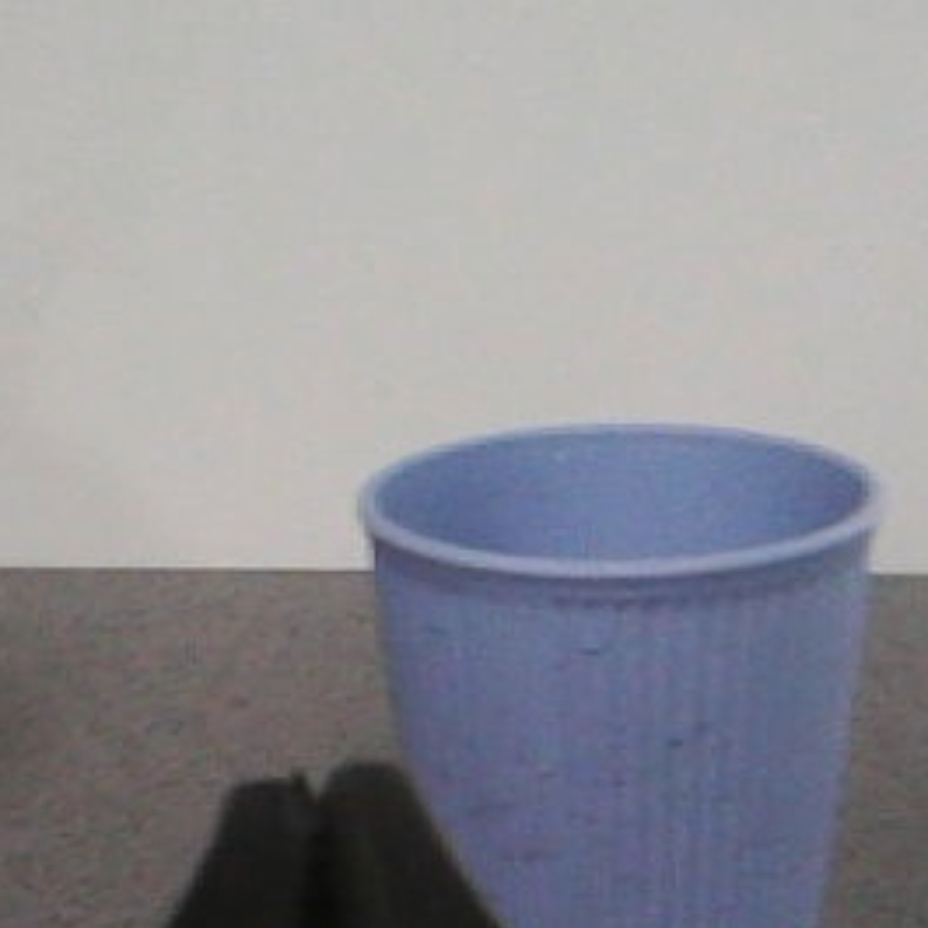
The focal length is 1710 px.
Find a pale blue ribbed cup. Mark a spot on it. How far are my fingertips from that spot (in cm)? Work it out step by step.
Where the fingertips would meet: pixel (342, 898), depth ≈ 11.7 cm
Pale blue ribbed cup: pixel (625, 600), depth ≈ 23.7 cm
Ahead = object depth - fingertip depth = 23.7 - 11.7 = 12.0 cm
Right of the fingertips ≈ 4.0 cm
Down from the fingertips ≈ -0.9 cm
Total distance = √(ahead² + right² + down²) = √(12.0² + 4.0² + (-0.9)²) = 12.7 cm
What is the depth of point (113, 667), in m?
0.506
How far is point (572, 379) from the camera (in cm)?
55.1
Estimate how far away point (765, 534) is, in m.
0.293
